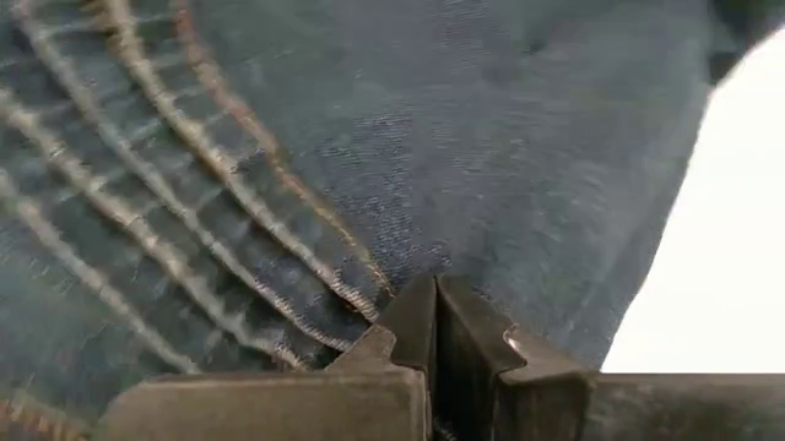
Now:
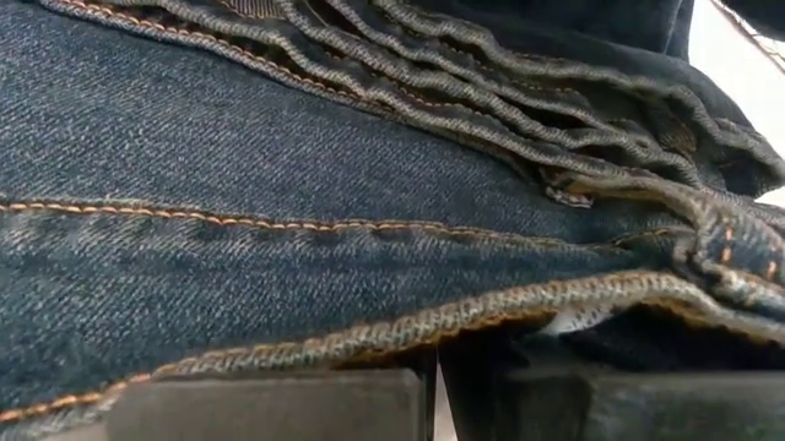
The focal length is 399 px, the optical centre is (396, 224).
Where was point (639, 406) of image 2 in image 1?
on the gripper
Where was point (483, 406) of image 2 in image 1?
on the gripper
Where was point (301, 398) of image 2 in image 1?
on the gripper
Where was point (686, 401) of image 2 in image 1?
on the gripper
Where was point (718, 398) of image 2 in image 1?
on the gripper
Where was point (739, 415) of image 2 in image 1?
on the gripper
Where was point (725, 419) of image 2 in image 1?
on the gripper
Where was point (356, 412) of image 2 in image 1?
on the gripper
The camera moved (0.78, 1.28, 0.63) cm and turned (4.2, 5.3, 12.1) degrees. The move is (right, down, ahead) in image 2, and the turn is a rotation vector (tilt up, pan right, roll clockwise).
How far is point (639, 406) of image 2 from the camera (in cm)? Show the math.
In image 1: it moves with the camera, so can't triangulate
Estimated depth: about 3.5 cm
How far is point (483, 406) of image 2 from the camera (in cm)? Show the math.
In image 1: it moves with the camera, so can't triangulate
Estimated depth: about 6.4 cm
